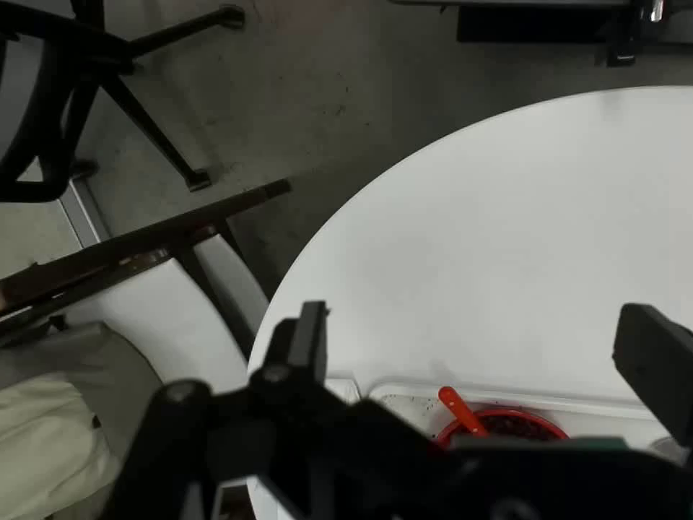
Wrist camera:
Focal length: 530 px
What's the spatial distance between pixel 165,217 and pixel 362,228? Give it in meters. 1.150 meters
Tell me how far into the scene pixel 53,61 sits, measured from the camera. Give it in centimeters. 91.0 centimeters
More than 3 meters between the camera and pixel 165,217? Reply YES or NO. NO
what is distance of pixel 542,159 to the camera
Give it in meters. 0.524 meters
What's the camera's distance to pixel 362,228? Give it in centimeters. 59.5 centimeters
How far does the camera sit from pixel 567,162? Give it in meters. 0.518 meters
